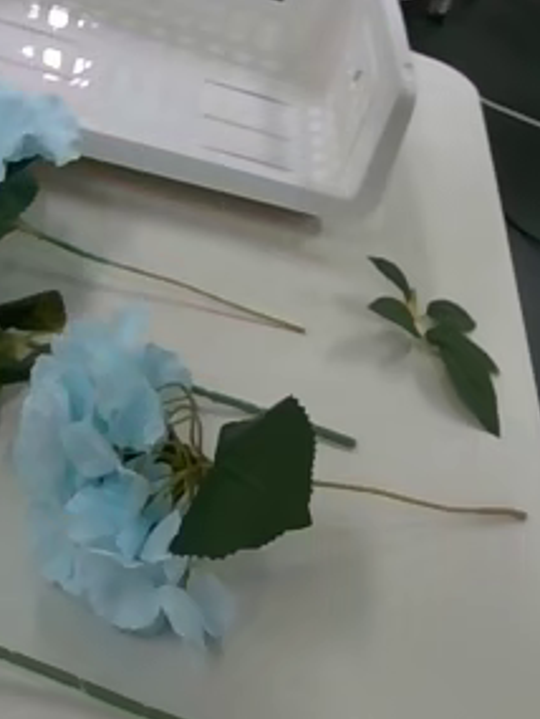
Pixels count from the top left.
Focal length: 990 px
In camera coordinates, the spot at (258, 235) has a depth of 75.1 cm.
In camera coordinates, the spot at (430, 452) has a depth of 62.6 cm.
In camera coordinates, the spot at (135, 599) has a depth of 44.7 cm.
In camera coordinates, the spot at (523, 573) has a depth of 56.7 cm.
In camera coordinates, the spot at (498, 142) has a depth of 287.3 cm.
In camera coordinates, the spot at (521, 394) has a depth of 69.9 cm.
